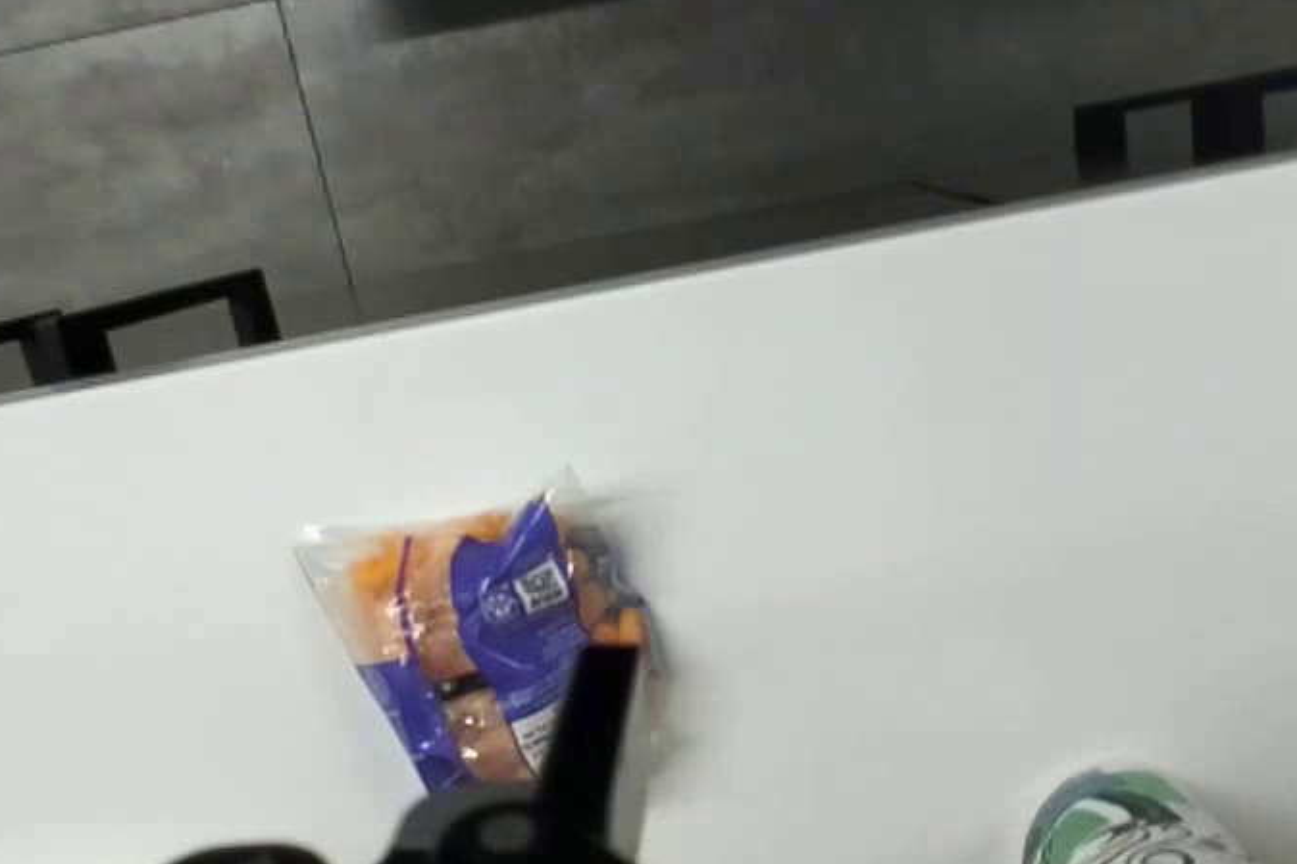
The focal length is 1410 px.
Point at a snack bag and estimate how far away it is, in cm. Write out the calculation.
Position in the image: (474, 597)
Edges: (368, 684), (611, 546)
Size in pixels = sqrt((611 - 368)**2 + (684 - 546)**2) = 279 px
True size ~ 8.3 cm
Distance = focal length * true size / size in pixels = 1410 * 8.3 / 279 = 41.9 cm
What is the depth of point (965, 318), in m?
0.415
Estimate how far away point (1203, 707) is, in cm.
45.1
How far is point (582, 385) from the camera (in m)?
0.422
